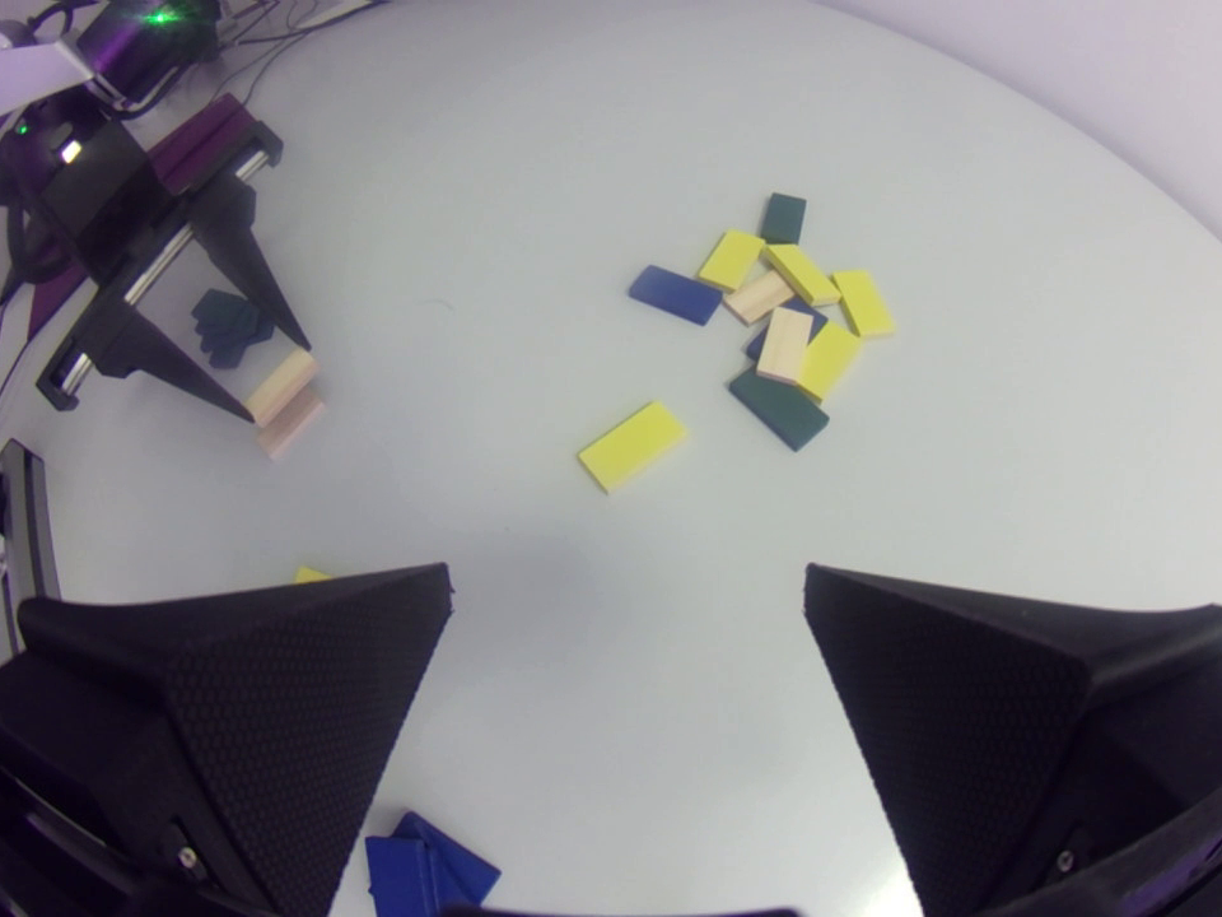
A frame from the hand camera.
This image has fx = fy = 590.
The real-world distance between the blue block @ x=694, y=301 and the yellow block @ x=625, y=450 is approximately 86 mm.
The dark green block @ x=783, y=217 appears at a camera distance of 304 mm.
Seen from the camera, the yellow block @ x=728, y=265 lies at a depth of 286 mm.
